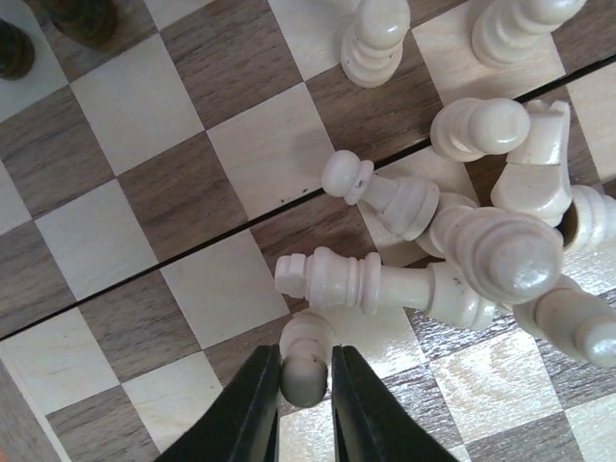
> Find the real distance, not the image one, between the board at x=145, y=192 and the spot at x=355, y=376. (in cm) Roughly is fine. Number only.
8
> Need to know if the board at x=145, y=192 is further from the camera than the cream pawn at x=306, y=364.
Yes
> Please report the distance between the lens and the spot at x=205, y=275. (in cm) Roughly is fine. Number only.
11
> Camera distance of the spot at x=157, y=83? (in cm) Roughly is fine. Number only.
10
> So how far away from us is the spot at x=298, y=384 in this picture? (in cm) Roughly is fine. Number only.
9
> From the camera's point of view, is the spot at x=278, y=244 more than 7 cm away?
Yes
